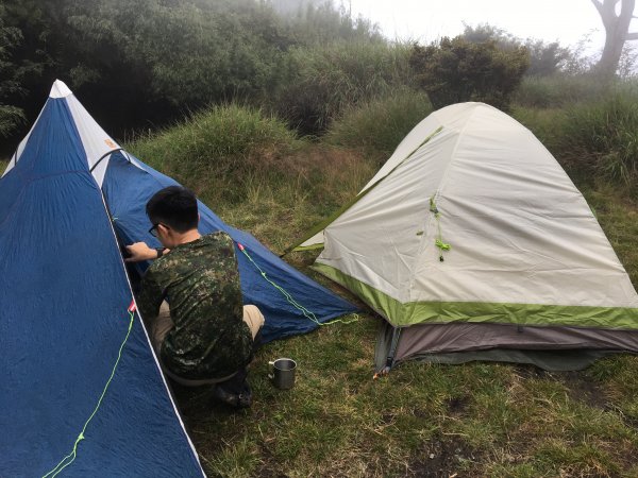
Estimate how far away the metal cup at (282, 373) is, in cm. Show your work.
Opposite edges: (282, 357), (282, 390)
True size ≈ 19.1 cm
Size in the image = 390 - 357 = 33 px
Focal length ≈ 470 px
Distance from the camera = focal length × true size / size in the image = 470 × 19.1 / 33 = 272.0 cm
